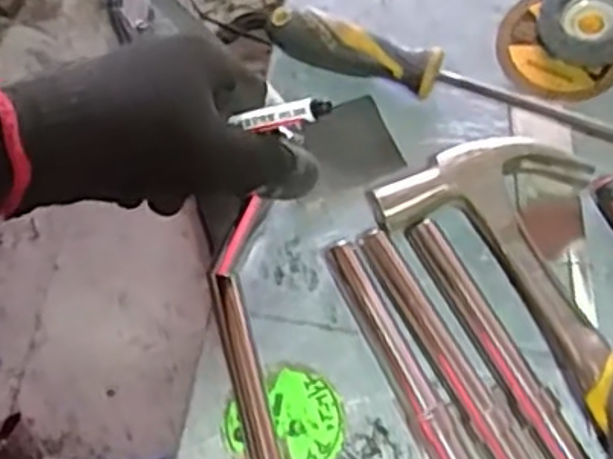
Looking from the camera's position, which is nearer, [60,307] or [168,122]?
[168,122]

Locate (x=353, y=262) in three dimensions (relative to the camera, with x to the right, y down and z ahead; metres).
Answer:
(0.027, 0.019, 0.521)

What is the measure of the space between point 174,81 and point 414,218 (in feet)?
0.567

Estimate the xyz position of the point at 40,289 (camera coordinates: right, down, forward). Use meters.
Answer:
(-0.424, 0.096, 1.449)

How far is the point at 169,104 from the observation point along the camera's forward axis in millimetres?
422

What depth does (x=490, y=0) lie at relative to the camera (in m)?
0.600

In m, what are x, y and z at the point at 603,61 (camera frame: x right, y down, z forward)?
(0.189, -0.107, 0.566)

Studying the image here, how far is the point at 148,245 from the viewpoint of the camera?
57.33 inches

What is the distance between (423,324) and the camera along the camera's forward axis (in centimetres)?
51.0

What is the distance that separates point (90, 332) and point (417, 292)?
3.338 ft

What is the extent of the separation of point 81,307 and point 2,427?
0.214 meters

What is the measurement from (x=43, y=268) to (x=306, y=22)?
1.006m

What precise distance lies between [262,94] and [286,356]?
0.491 ft

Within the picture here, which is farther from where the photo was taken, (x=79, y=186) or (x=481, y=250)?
(x=481, y=250)

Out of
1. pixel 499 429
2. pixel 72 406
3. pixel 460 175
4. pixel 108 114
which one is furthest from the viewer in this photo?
pixel 72 406

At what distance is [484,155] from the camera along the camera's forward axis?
0.530m

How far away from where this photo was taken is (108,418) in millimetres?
1414

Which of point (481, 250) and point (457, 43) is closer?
point (481, 250)

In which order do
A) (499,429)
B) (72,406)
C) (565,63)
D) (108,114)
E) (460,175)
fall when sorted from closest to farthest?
(108,114) < (499,429) < (460,175) < (565,63) < (72,406)

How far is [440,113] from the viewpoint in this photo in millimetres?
571

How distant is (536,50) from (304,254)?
0.207m

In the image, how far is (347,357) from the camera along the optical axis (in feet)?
1.690

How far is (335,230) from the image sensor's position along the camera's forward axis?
1.784 ft
